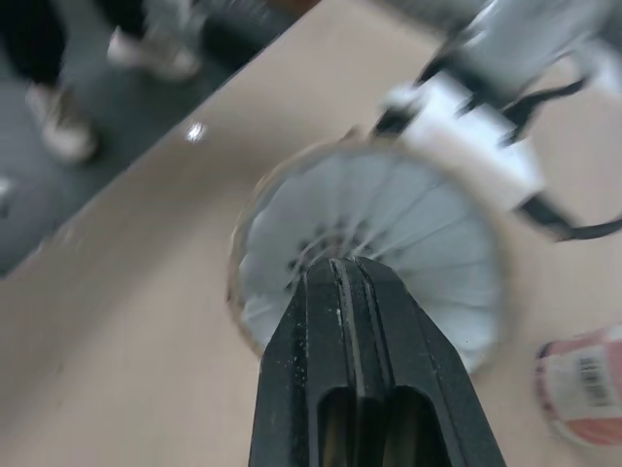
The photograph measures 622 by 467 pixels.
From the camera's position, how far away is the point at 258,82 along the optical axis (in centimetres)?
32.1

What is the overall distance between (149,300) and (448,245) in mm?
172

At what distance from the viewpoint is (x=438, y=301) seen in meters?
0.107

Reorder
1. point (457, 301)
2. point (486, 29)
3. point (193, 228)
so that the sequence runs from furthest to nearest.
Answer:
point (193, 228)
point (486, 29)
point (457, 301)

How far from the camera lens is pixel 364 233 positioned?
0.366 ft

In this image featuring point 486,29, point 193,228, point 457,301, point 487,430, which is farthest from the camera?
point 193,228

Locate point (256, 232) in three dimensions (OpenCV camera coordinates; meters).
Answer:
(-0.016, -0.001, 0.109)

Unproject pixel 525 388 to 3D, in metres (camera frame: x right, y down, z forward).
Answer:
(0.155, 0.113, 0.274)

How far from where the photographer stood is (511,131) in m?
0.145

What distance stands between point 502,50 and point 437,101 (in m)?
0.068

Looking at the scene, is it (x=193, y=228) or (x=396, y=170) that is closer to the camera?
(x=396, y=170)

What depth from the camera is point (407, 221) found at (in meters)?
0.109

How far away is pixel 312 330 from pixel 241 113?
0.871 feet

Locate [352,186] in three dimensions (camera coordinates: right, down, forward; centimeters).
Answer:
(1.1, -1.4, 11.1)

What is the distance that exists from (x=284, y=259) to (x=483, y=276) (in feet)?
0.183

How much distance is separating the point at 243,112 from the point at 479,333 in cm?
25.3

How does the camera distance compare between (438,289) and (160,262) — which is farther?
(160,262)

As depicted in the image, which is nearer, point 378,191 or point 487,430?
point 487,430

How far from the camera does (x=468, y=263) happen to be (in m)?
0.105

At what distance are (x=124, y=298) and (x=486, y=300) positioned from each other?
186 mm

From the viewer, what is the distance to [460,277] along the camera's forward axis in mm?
105

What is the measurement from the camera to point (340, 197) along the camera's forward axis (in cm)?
11.2

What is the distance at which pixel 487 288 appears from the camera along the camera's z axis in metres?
0.102
